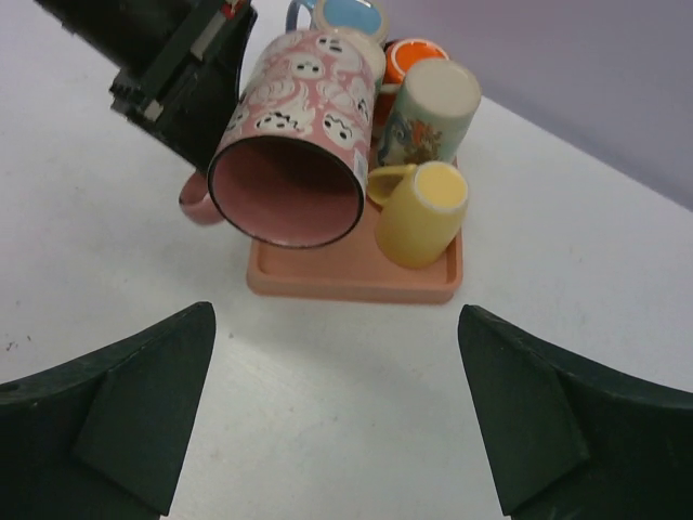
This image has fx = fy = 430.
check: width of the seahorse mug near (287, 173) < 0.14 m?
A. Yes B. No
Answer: A
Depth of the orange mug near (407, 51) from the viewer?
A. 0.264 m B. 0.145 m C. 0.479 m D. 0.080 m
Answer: C
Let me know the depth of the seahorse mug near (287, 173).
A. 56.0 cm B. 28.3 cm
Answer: B
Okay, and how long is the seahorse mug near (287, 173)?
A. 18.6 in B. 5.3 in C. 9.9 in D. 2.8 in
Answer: B
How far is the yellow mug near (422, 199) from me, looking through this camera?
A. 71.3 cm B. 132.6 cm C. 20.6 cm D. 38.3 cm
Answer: D
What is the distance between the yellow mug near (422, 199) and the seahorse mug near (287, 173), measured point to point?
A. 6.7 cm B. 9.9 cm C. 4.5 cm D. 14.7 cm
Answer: D
